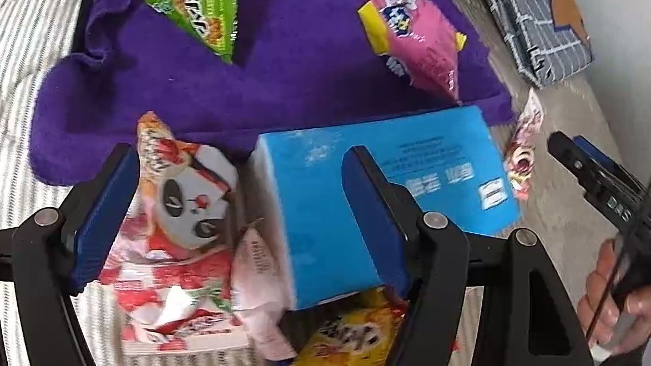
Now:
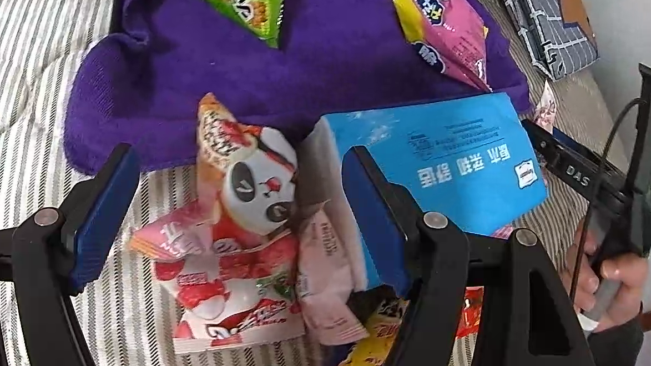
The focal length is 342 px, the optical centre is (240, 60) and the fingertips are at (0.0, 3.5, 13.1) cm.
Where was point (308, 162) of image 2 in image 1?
[253, 179]
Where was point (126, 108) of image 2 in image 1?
[85, 124]
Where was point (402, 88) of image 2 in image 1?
[359, 103]
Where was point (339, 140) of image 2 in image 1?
[274, 159]
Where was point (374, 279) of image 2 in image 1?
[304, 300]
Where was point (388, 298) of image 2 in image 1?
[332, 318]
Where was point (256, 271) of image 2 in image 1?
[187, 282]
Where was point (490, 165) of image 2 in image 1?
[448, 185]
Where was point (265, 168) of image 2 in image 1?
[196, 185]
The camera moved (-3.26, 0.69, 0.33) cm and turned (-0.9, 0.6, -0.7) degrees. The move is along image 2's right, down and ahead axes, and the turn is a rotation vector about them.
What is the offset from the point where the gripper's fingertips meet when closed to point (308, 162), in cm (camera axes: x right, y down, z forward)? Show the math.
Match in image 1: (253, 179)
Lens distortion: small
Without the rotation = (253, 179) rotated by (0.9, -0.6, 0.7) degrees = (248, 173)
Parallax in x = 248 − 308 = -60 px
Pixels from centre = 248 − 240 = 8 px
Depth = (focal length × move right − pixels from centre × move ahead) / parallax = (342 × (-3.26) − 8 × 0.33) / (-60) = (-1114.92 − 2.64) / (-60) = -1117.56 / (-60) = 18.6 cm
Right of the camera ≈ 3.9 cm
Down from the camera ≈ 5.7 cm
From the fingertips = (right, down, depth) − fingertips = (3.9, 5.7, 18.6) − (0.0, 3.5, 13.1) = (3.9, 2.2, 5.5) cm
Is that point where the fingertips would close? no
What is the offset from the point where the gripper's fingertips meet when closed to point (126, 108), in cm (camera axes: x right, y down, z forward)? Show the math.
Match in image 1: (85, 124)
Lens distortion: too large to triangulate
Depth by eye ≈ 17.5 cm
Right of the camera ≈ -6.1 cm
Down from the camera ≈ 2.6 cm
From the fingertips = (right, down, depth) − fingertips = (-6.1, 2.6, 17.5) − (0.0, 3.5, 13.1) = (-6.1, -0.9, 4.4) cm
Is that point where the fingertips would close? no
